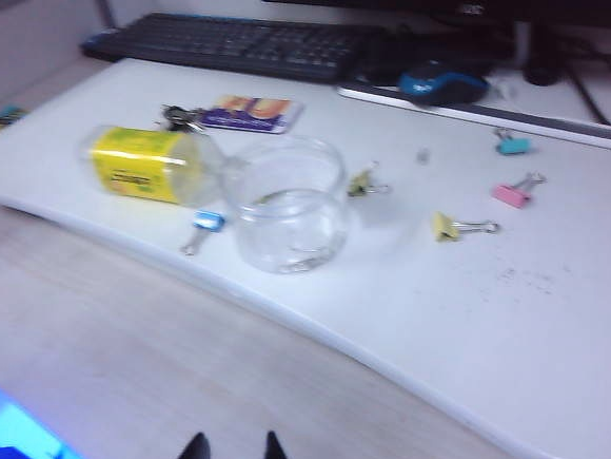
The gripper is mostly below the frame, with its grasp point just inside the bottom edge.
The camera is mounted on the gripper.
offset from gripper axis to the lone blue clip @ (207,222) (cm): 6.7 to the left, 12.1 down
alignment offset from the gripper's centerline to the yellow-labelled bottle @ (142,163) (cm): 12.7 to the left, 7.8 down
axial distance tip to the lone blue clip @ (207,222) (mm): 319
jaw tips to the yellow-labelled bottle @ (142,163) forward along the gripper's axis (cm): 35.0
